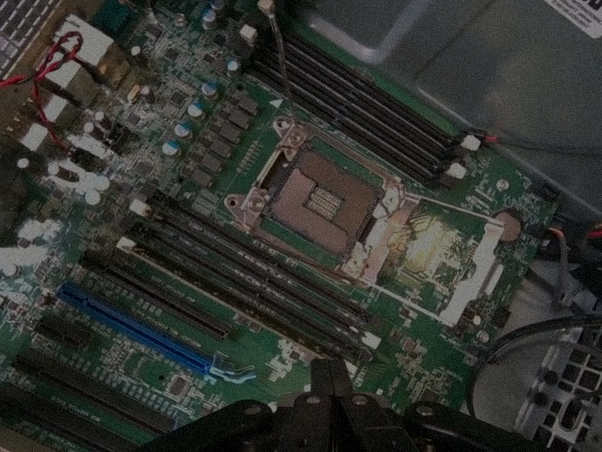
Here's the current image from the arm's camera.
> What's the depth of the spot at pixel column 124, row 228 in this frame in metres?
0.205 metres
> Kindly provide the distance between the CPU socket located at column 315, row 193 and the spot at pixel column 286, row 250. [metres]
0.040 metres
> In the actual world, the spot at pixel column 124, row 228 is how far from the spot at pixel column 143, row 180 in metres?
0.030 metres
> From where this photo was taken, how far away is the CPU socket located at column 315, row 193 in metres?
0.227 metres
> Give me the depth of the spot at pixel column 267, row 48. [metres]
0.223 metres
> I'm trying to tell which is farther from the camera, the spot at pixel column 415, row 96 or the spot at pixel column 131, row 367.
The spot at pixel column 415, row 96
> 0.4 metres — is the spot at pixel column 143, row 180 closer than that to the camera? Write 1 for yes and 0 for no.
1
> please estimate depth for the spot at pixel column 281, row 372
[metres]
0.219 metres
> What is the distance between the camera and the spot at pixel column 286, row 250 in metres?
0.219 metres
